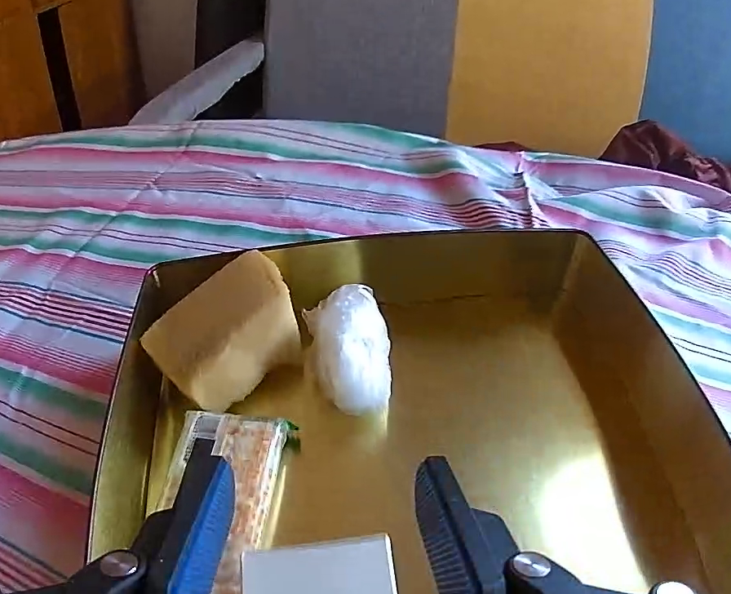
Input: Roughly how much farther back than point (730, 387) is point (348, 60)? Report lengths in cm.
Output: 62.9 centimeters
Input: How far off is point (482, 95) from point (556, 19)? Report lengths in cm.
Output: 21.8 centimeters
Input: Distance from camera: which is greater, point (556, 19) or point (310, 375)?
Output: point (556, 19)
